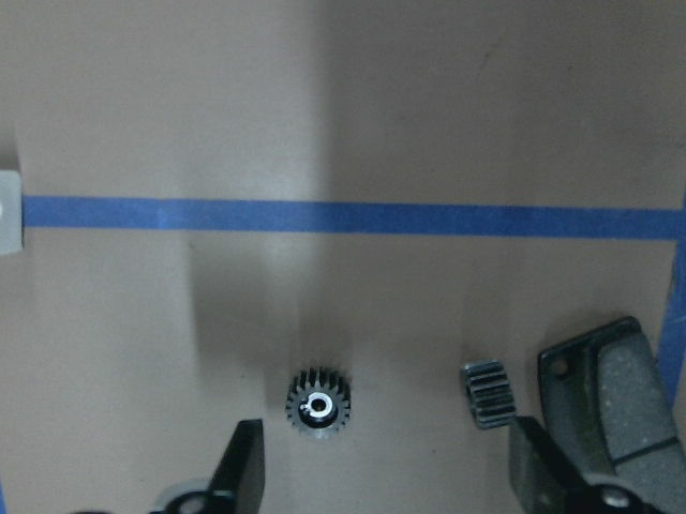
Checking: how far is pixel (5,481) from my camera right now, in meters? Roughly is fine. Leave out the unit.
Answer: 0.18
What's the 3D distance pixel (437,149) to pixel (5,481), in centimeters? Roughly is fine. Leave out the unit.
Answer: 19
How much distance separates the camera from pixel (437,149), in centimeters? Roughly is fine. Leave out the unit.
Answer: 15
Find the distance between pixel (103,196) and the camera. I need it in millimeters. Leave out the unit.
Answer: 156
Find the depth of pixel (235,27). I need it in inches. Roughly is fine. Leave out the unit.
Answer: 6
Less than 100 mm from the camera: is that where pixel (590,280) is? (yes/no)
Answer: No.
